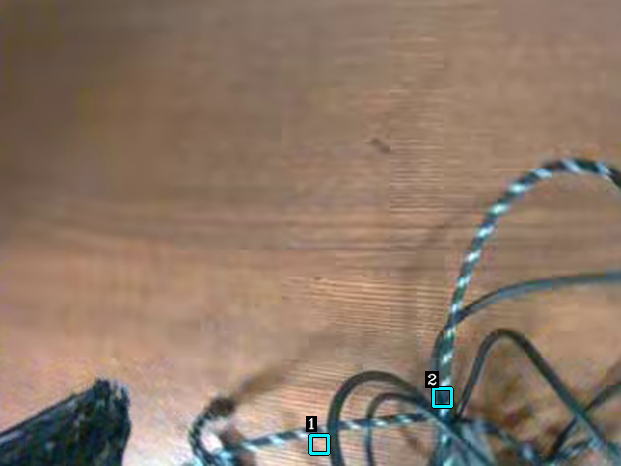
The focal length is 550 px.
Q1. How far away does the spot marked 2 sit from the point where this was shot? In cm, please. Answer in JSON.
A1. {"value_cm": 25.1}

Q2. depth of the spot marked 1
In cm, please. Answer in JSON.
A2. {"value_cm": 27.1}

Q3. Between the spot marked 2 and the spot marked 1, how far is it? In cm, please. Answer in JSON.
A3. {"value_cm": 6.6}

